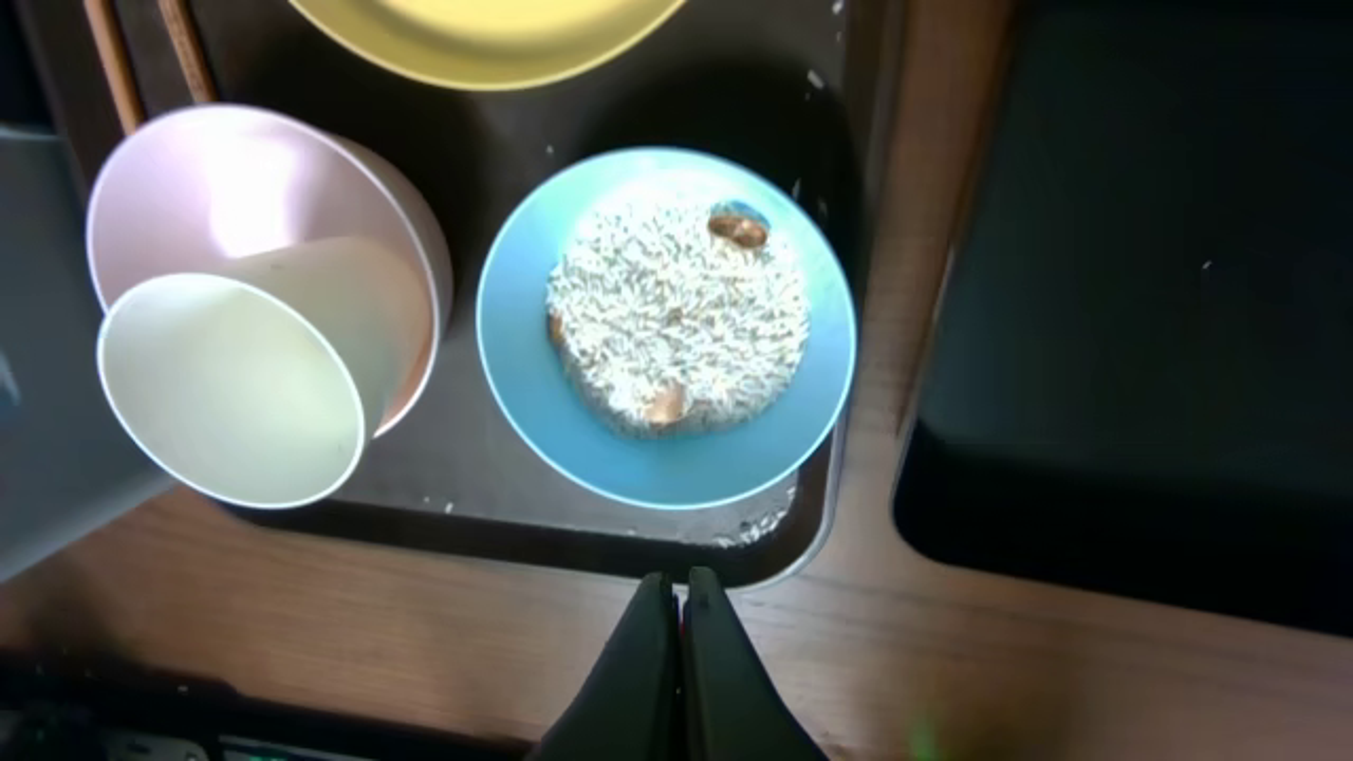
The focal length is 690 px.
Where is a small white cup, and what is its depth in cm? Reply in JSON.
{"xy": [256, 351], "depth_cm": 21.4}
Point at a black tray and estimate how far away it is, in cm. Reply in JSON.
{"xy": [711, 91], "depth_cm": 22.6}
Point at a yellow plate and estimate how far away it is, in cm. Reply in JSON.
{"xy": [457, 43], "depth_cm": 22.6}
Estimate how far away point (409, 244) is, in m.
0.257
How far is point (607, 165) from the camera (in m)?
0.201
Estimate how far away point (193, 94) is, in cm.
25.1
